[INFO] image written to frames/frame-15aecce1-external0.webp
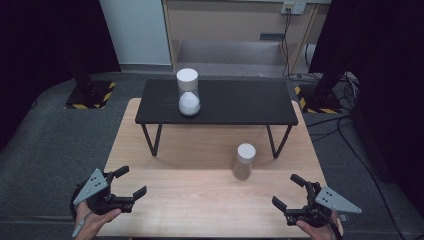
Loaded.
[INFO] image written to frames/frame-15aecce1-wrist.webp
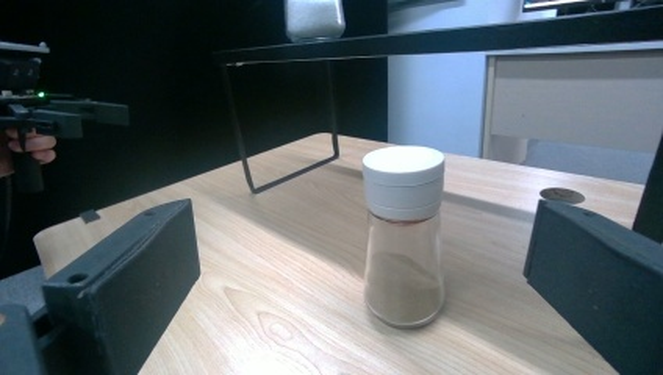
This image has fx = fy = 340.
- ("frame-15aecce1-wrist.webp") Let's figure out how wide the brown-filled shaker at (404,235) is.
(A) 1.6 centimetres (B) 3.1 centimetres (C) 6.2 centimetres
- (C) 6.2 centimetres
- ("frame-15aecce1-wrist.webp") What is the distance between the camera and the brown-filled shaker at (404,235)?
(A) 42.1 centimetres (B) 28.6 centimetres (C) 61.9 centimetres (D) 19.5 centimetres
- (B) 28.6 centimetres
